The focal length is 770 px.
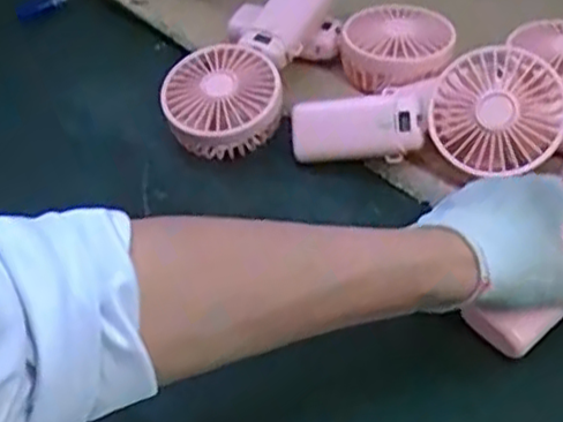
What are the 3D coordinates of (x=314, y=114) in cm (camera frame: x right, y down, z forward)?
(2.2, -6.6, 52.9)

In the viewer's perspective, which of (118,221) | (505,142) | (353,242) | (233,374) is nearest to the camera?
(118,221)

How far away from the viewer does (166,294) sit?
1.039 feet

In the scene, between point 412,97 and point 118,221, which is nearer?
point 118,221

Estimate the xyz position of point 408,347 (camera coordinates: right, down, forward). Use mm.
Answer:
(72, 77, 445)

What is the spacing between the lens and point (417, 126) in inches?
20.87

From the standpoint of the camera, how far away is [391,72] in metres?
0.585

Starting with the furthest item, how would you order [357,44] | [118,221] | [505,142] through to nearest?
[357,44] → [505,142] → [118,221]

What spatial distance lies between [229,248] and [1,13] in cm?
39.0

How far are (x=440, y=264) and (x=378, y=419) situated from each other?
0.098 meters

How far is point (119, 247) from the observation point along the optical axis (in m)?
0.293

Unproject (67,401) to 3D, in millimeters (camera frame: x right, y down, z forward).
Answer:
(-83, 74, 296)

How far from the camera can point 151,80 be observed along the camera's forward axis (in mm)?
549

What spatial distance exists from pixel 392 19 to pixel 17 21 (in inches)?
12.58

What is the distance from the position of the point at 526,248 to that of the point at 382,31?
249 millimetres

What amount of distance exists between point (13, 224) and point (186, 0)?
402 mm

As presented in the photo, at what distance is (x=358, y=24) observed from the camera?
60.3 cm

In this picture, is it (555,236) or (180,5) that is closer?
(555,236)

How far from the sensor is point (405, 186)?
1.798ft

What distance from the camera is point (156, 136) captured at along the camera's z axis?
55.7 centimetres

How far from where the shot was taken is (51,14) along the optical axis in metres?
0.687

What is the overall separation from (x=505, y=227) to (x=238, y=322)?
163 millimetres

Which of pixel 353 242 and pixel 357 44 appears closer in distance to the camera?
pixel 353 242
